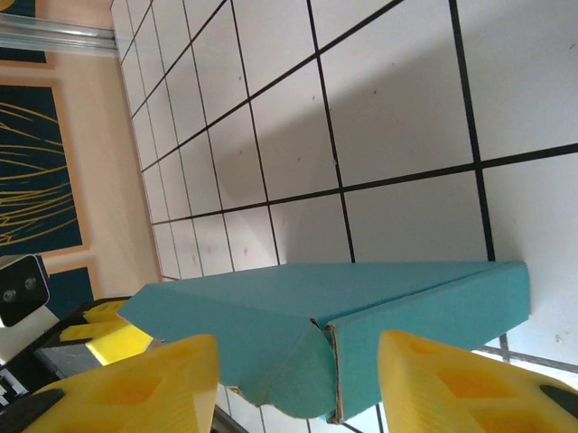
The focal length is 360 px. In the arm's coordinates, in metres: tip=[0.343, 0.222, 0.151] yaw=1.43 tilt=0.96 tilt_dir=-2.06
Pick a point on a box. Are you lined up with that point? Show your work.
Box: at (379, 298)
Going straight down, the gripper lands at: (368, 321)
Offset right in the image ≈ -0.012 m (measured parallel to the ground, though from here the point appears right of the landing spot)
Offset up in the image ≈ -0.002 m
Image right, in the arm's axes = (cos(yaw), sin(yaw)) = (cos(1.43), sin(1.43)) = (0.140, 0.990)
Image up, in the arm's axes = (-sin(yaw), cos(yaw)) = (-0.990, 0.140)
Move = offset right * image right + offset up * image up = -0.012 * (0.140, 0.990) + (-0.002) * (-0.990, 0.140) = (0.000, -0.012) m
New position = tip + move = (0.343, 0.222) + (0.000, -0.012) = (0.343, 0.210) m
Length of the move = sqrt(0.000^2 + (-0.012)^2) = 0.012 m
Lined up (within 0.02 m)? 0.012 < 0.02, so yes
